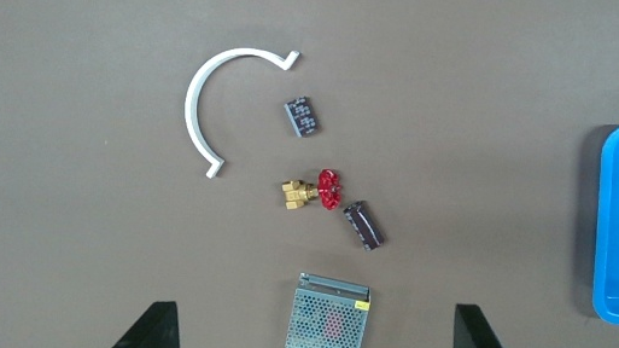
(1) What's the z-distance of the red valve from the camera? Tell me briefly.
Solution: Around 588 millimeters.
